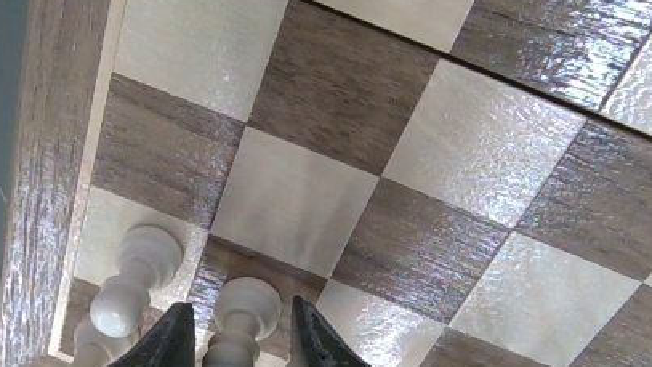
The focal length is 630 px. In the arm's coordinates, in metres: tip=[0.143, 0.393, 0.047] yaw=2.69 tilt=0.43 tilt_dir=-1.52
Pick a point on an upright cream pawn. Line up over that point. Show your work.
Upright cream pawn: pixel (231, 354)
Going straight down, the gripper lands at: (243, 313)
Gap right in the image ≈ 0.001 m
Gap up in the image ≈ -0.002 m
Image right, in the arm's axes = (cos(yaw), sin(yaw)) = (cos(2.69), sin(2.69)) = (-0.900, 0.436)
Image up, in the arm's axes = (-sin(yaw), cos(yaw)) = (-0.436, -0.900)
Move = gap right · image right + gap up · image up = 0.001 · (-0.900, 0.436) + (-0.002) · (-0.436, -0.900) = (0.000, 0.002) m
Goal = tip + move = (0.143, 0.393) + (0.000, 0.002) = (0.143, 0.395) m
Distance to move = √(0.000² + 0.002²) = 0.002 m
Lined up already (within 0.02 m)? 0.002 < 0.02, so yes
